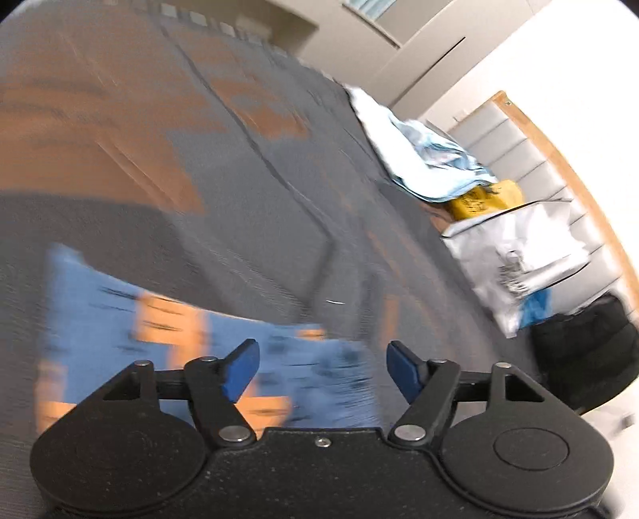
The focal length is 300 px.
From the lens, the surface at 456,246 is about 725 mm away.
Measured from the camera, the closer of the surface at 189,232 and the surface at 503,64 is the surface at 189,232.
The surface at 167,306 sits 212 mm from the camera.
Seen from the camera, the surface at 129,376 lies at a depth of 79 mm.
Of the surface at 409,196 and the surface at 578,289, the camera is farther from the surface at 578,289.
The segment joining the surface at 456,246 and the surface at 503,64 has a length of 1627 mm.
